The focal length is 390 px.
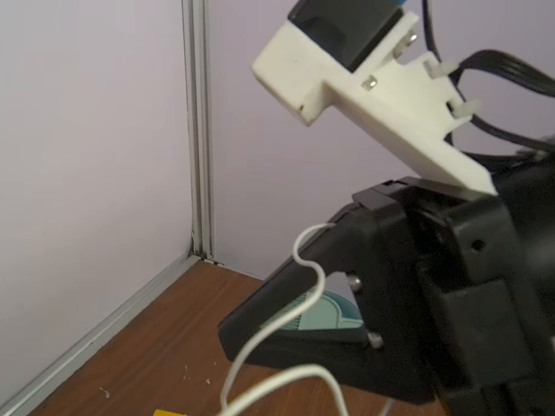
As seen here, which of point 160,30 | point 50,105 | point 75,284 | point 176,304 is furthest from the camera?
point 176,304

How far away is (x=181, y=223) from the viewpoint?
68.4 cm

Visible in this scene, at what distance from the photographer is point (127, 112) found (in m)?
0.507

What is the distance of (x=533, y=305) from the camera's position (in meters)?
0.116

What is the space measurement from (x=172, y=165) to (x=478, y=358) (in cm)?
56.3

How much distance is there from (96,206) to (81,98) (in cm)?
13.6

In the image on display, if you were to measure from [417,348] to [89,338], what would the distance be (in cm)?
50.1

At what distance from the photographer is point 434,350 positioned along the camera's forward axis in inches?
5.70

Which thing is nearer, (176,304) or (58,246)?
(58,246)

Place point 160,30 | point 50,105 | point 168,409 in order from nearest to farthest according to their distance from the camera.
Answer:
1. point 50,105
2. point 168,409
3. point 160,30

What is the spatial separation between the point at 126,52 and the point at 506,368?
1.647 feet

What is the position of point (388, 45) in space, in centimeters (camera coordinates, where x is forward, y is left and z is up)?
(13.9, -3.4, 5.0)

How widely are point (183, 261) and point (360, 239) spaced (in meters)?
0.588

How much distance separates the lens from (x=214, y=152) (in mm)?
661

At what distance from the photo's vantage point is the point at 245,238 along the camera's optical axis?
2.302ft

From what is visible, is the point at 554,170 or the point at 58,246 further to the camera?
the point at 58,246

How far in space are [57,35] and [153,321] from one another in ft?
1.250

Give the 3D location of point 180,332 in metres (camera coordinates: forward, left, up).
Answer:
(0.540, 0.142, -0.167)

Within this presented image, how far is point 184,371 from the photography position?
19.07 inches

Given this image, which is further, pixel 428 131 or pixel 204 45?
pixel 204 45

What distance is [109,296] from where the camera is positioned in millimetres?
551

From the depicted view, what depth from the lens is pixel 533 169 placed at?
0.151m

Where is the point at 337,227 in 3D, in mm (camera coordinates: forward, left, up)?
(151, -20, -7)
